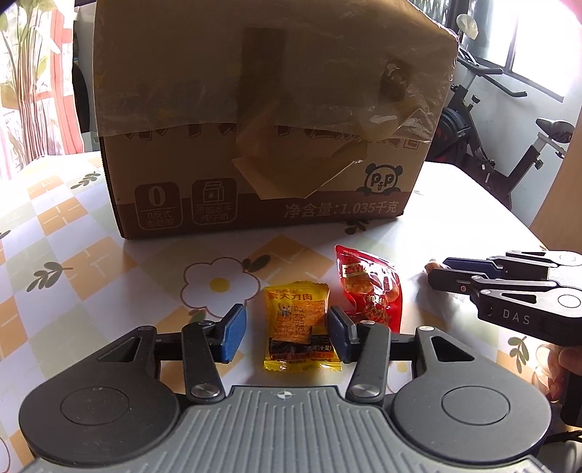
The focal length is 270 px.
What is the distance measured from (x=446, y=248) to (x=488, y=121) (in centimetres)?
168.2

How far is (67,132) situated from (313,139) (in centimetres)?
67.4

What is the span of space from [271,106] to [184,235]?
12.8cm

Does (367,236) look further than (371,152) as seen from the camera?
Yes

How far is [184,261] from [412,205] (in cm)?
28.2

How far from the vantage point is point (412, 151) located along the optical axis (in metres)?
0.236

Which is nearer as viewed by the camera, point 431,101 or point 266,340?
point 266,340

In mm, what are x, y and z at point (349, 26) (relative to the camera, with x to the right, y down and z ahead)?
(45, -152, 138)

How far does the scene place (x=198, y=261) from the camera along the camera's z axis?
20.4 cm

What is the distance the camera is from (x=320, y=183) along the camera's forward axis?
0.527ft

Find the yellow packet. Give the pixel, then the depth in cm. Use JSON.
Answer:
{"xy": [296, 323], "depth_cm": 14.5}

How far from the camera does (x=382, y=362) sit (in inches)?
2.84

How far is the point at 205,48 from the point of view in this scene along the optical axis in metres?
0.129

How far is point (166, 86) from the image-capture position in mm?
139

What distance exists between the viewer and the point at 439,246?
263 mm

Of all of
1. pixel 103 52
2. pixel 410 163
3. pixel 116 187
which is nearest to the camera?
pixel 103 52

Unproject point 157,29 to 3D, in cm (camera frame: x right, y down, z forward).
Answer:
(-7.7, -13.0, 11.0)

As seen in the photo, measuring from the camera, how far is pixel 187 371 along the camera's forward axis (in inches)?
2.66
